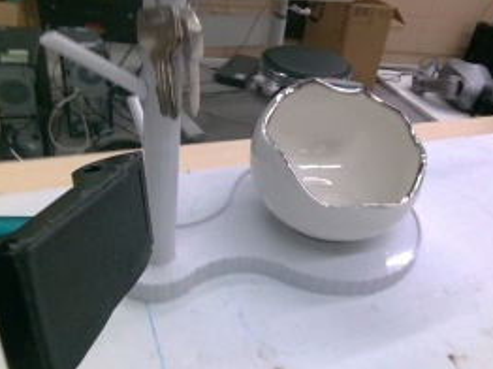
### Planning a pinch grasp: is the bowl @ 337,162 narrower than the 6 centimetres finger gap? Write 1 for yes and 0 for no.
0

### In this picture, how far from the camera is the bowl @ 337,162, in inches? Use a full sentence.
The z-distance from the camera to the bowl @ 337,162 is 14.6 inches.

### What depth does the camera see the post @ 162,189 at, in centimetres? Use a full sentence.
The post @ 162,189 lies at roughly 24.7 centimetres from the camera.

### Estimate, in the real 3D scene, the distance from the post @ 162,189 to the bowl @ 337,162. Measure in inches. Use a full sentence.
Between the post @ 162,189 and the bowl @ 337,162, the distance is 6.7 inches.

